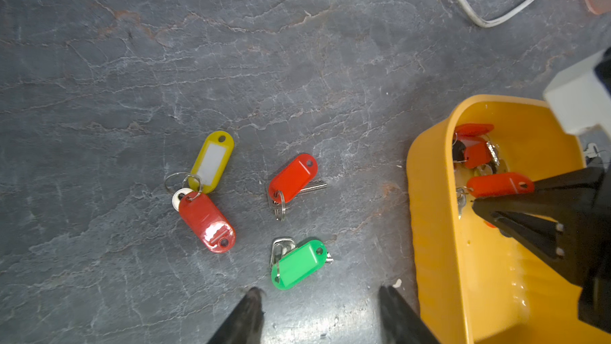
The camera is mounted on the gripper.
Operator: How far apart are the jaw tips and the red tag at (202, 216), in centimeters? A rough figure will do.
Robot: 11 cm
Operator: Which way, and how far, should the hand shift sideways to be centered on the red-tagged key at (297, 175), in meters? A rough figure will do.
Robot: left by 0.02 m
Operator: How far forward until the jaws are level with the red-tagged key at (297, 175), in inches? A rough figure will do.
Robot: 4 in
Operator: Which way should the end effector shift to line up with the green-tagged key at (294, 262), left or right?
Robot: left
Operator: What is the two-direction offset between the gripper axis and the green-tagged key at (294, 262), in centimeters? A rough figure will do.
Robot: left by 2 cm; down by 6 cm
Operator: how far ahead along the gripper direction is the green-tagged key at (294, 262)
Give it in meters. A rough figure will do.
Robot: 0.07 m
